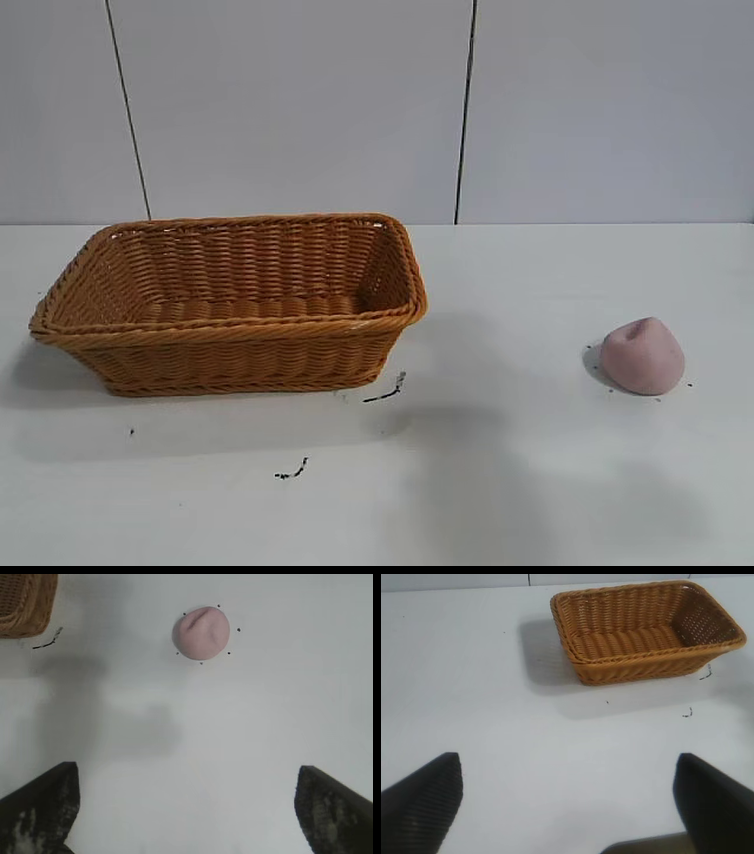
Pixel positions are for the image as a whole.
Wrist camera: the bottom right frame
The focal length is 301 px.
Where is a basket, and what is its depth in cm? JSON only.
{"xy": [643, 668], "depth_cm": 42.3}
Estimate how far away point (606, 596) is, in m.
0.489
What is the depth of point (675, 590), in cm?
50.9
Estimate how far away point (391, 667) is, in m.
0.464
